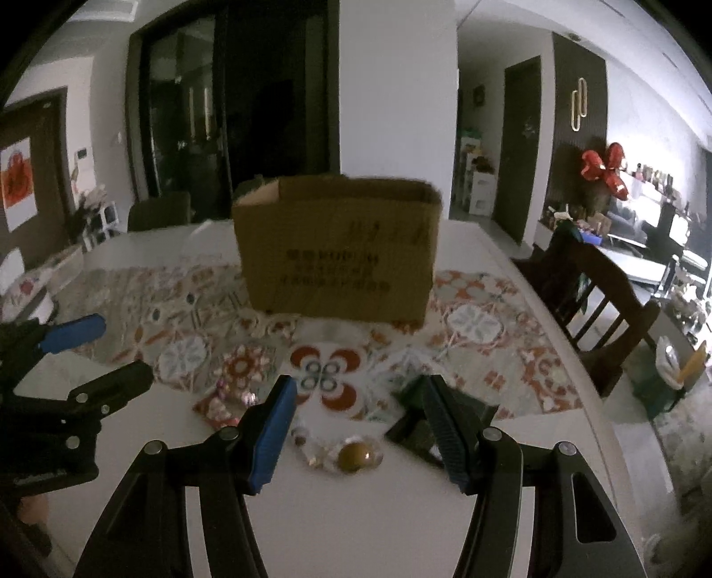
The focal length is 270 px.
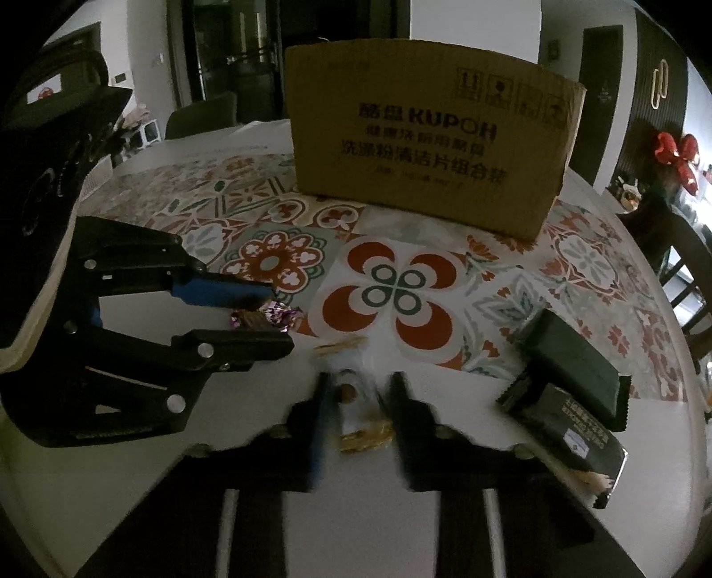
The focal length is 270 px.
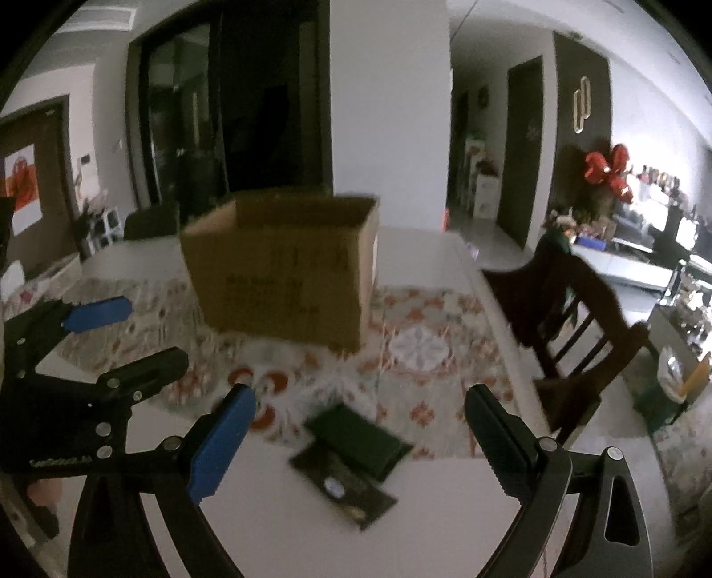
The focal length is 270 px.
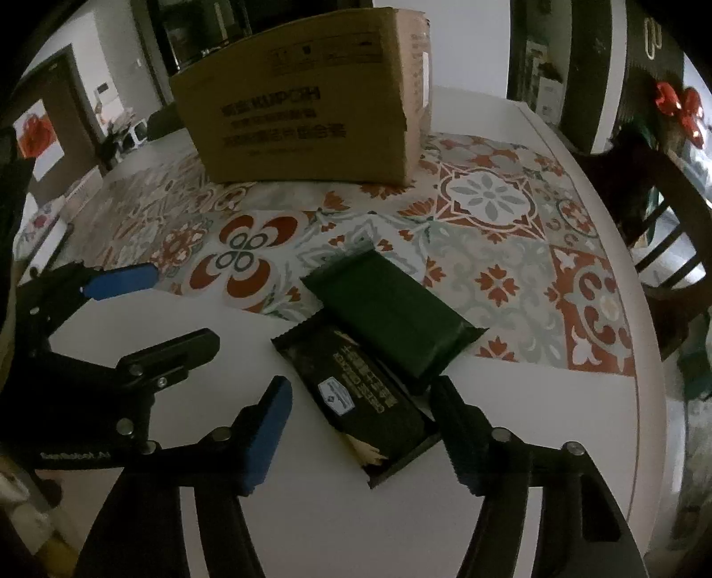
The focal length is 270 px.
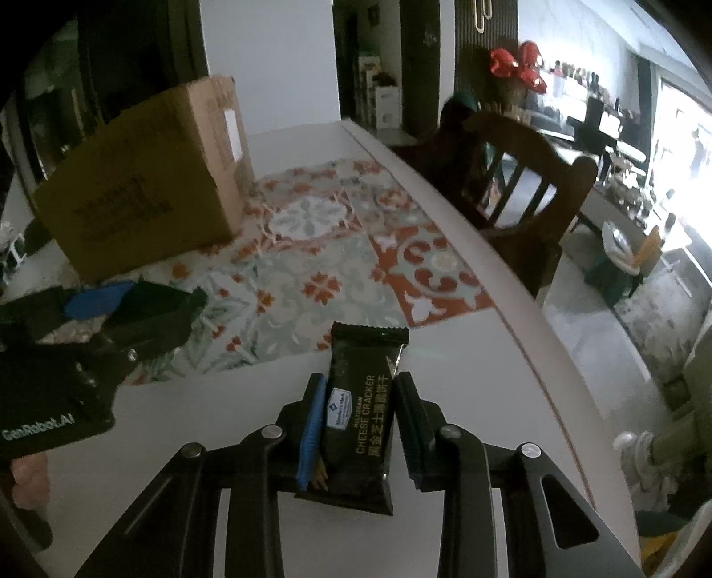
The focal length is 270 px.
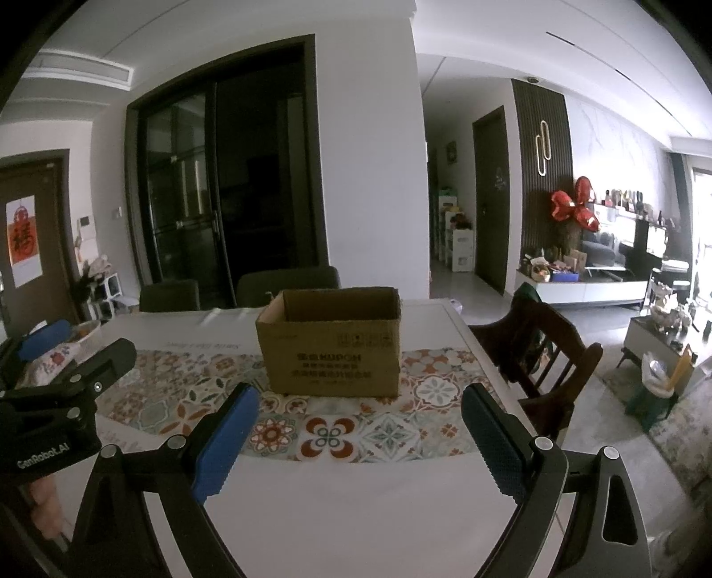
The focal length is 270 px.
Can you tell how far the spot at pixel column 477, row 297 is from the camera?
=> 2.745 m.
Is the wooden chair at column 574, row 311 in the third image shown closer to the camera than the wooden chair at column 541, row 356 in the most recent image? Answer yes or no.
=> Yes.
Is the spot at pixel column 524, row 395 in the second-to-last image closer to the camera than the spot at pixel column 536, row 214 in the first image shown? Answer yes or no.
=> Yes.
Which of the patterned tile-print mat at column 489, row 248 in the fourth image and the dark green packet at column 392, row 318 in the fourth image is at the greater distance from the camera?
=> The patterned tile-print mat.
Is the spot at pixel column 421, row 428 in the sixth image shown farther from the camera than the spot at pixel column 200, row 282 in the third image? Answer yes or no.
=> Yes.
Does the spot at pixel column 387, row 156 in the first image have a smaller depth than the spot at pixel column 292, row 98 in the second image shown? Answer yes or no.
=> No.
